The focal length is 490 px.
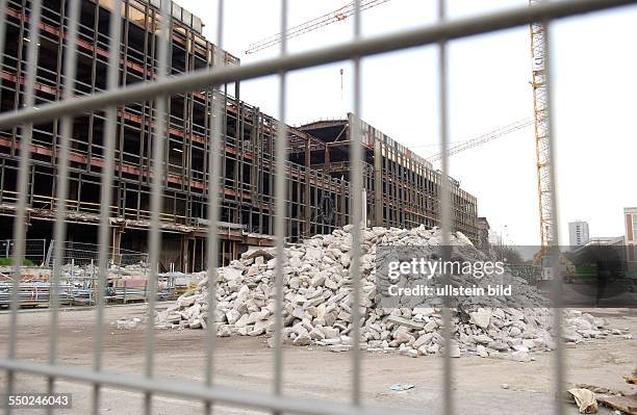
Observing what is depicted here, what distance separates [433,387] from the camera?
19.7 feet

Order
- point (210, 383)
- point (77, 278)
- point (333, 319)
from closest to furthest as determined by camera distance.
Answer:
point (210, 383) → point (333, 319) → point (77, 278)

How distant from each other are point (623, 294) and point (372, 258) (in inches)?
405

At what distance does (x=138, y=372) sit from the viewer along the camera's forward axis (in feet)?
20.9

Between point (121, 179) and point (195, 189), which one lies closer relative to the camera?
point (121, 179)

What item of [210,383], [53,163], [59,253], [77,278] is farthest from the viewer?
[53,163]

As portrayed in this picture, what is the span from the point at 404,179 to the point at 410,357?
630 cm

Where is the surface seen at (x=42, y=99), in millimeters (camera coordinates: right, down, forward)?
(-12169, -4767, 21688)

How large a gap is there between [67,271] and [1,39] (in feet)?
51.8

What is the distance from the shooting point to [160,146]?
1.66 meters

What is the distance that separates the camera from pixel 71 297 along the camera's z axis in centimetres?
1630

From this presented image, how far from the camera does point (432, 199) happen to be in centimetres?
210

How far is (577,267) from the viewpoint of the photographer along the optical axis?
2.10 m

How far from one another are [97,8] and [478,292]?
22938mm

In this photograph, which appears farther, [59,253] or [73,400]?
[73,400]

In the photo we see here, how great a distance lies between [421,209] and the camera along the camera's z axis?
2686 millimetres

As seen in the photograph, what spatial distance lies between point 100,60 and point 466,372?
22971 millimetres

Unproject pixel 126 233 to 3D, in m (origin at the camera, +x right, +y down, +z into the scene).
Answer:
(-10.36, 1.40, 26.58)

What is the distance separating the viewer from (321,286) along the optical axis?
11.8 metres

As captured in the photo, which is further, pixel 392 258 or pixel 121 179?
pixel 121 179

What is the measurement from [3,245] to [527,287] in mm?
17799

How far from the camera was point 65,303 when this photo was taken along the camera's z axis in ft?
53.0

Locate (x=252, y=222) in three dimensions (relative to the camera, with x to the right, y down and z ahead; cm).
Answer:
(-406, 89, 3023)
